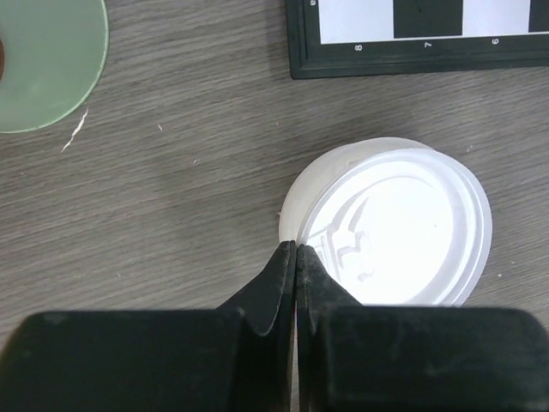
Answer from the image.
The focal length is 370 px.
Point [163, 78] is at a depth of 193 millimeters.
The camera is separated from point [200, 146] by 201 millimeters.
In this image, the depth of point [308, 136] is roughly 202 millimeters.
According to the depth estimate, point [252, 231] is 212 millimeters from the camera.
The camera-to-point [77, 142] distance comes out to 197 millimeters.
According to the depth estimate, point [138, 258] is 212 millimeters from the camera.
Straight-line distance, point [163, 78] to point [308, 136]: 80 millimeters.
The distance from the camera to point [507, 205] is 217 millimeters.
